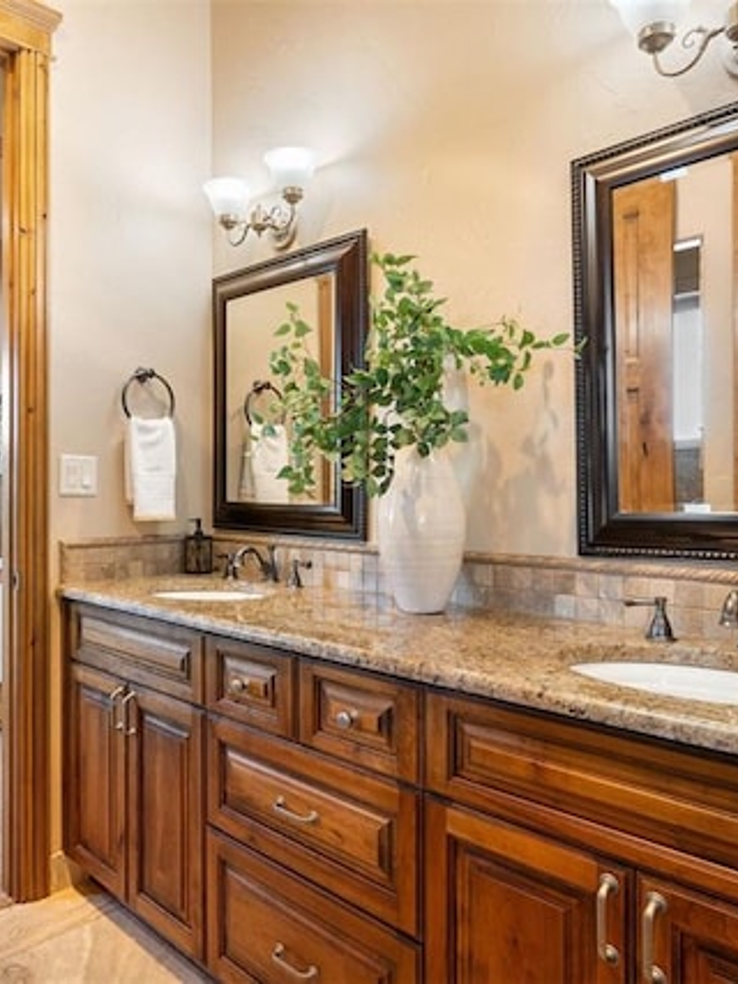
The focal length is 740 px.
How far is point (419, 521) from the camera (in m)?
1.667
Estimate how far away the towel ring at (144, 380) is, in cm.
238.6
